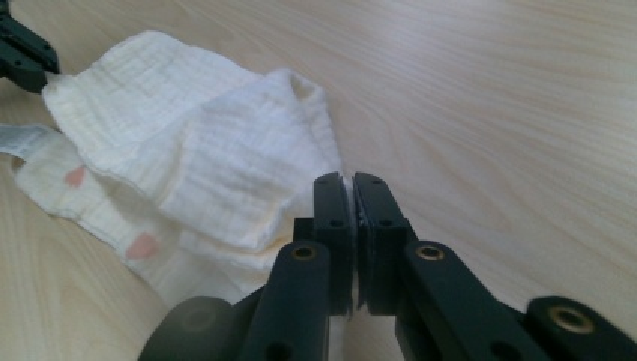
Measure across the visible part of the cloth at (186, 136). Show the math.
Actual size ≈ 14.1 cm
Endpoints: (110, 244), (237, 65)
Size in the image = √((237 - 110)² + (244 - 65)²) = 219 px
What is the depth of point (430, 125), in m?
0.184
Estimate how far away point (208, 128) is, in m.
0.179
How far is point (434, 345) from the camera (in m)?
0.057
